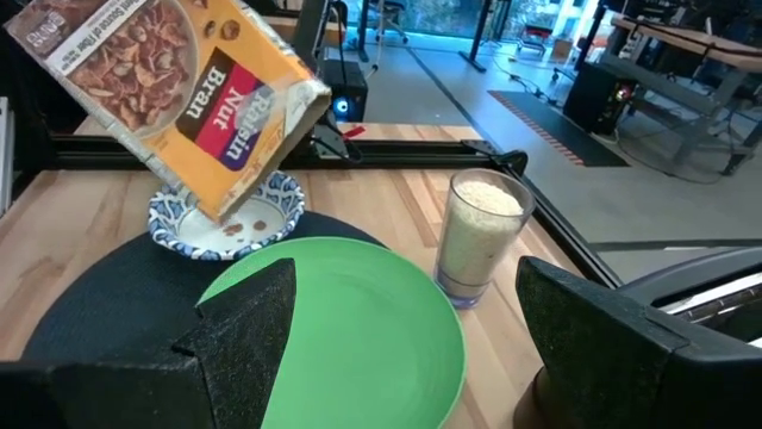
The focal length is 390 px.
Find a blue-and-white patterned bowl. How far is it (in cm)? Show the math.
Pixel: (183, 231)
Endpoints: (149, 229), (304, 208)
Span in pixels = sqrt((304 - 149)^2 + (229 - 208)^2) = 156 px
Real span ≈ 17.0 cm
Distance from the camera = focal length * real span / span in pixels = 390 * 17.0 / 156 = 42.5 cm
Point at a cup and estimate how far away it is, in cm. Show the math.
Pixel: (491, 201)
Endpoints: (444, 218), (504, 254)
Span in pixels = sqrt((504 - 444)^2 + (254 - 218)^2) = 70 px
Real span ≈ 7.1 cm
Distance from the camera = focal length * real span / span in pixels = 390 * 7.1 / 70 = 39.6 cm
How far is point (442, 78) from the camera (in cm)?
392.4
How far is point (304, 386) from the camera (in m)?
0.342
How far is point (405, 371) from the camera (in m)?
0.365
